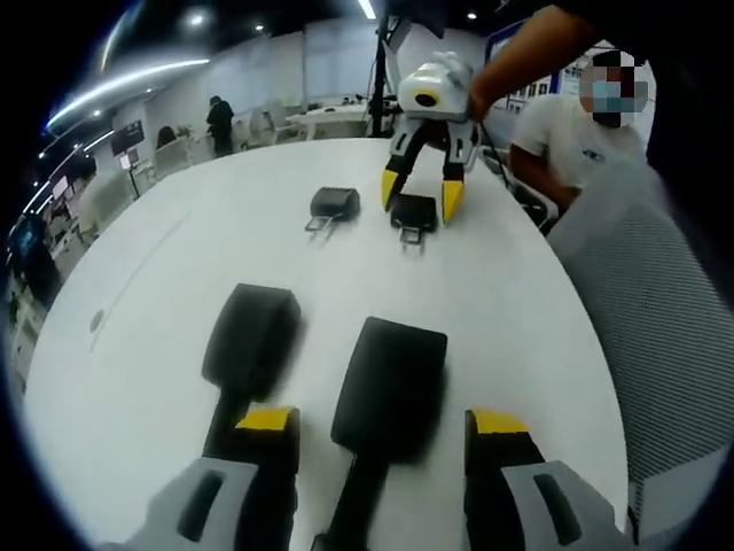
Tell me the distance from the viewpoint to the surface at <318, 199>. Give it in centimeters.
Relative to the camera, the surface at <318, 199> sits at a depth of 26 centimetres.
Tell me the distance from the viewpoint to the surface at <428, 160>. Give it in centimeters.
Relative to the camera, the surface at <428, 160> sits at a depth of 46 centimetres.
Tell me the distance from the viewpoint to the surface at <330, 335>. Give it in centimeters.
Relative to the camera, the surface at <330, 335> sits at a depth of 16 centimetres.
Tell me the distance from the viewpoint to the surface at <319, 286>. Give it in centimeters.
Relative to the camera, the surface at <319, 286> sits at a depth of 20 centimetres.
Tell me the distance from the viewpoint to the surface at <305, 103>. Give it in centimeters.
Relative to the camera, the surface at <305, 103> sits at a depth of 290 centimetres.
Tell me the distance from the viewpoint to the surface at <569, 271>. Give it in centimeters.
Relative to the camera, the surface at <569, 271> sits at a depth of 24 centimetres.
